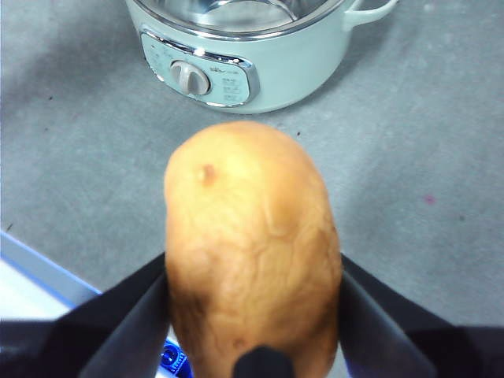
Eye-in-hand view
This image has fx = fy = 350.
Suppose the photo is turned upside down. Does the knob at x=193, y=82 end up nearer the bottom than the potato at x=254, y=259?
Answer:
Yes
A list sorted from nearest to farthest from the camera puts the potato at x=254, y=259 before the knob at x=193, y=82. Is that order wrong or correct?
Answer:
Correct
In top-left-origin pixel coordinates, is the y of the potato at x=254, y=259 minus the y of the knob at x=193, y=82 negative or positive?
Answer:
Positive
